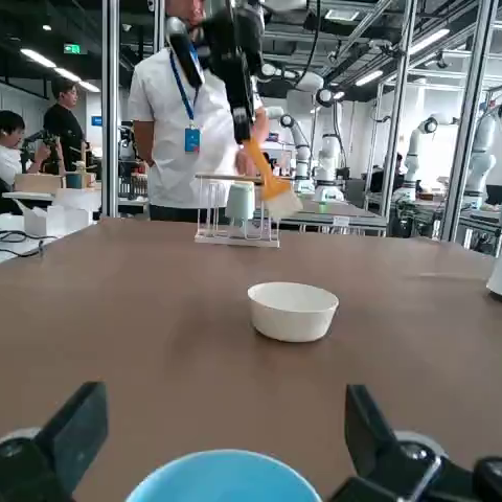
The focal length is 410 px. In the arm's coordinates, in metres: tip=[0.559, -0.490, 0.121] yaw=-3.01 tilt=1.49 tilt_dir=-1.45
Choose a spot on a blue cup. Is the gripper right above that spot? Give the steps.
Blue cup: at (219, 475)
Going straight down, the gripper lands at: (223, 495)
Offset right in the image ≈ -0.002 m
Offset up in the image ≈ 0.007 m
Image right, in the arm's axes = (cos(yaw), sin(yaw)) = (cos(-3.01), sin(-3.01)) = (-0.991, -0.131)
Image up, in the arm's axes = (-sin(yaw), cos(yaw)) = (0.131, -0.991)
Move = offset right × image right + offset up × image up = -0.002 × (-0.991, -0.131) + 0.007 × (0.131, -0.991) = (0.003, -0.007) m
Goal = tip + move = (0.559, -0.490) + (0.003, -0.007) = (0.562, -0.497) m
Distance to move = √(0.003² + (-0.007)²) = 0.008 m
Lined up (within 0.02 m)? 0.008 < 0.02, so yes
